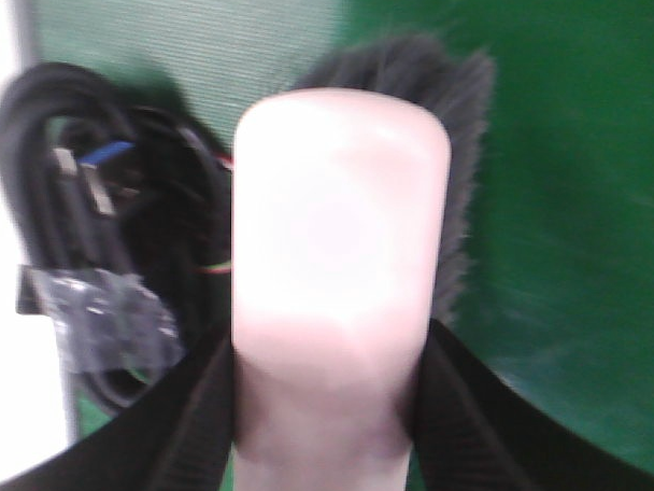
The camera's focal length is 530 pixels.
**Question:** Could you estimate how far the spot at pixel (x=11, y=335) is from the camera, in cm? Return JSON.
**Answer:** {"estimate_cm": 19.0}

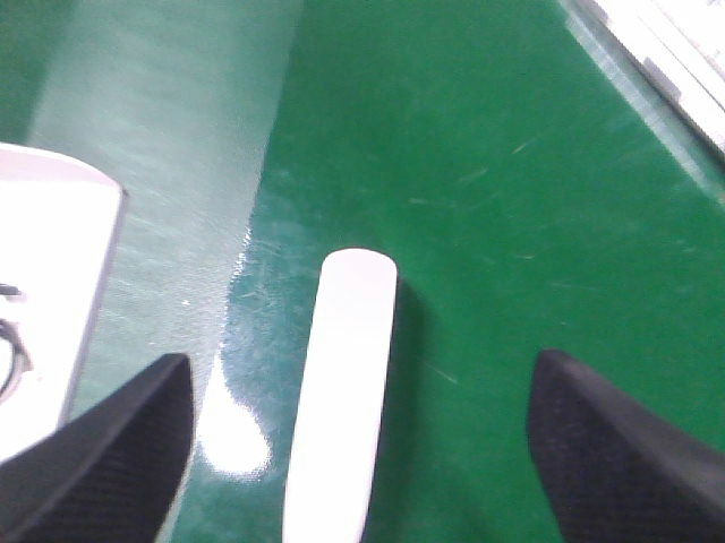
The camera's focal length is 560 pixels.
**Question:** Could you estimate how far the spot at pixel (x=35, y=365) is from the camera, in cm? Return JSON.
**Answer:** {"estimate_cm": 31.9}

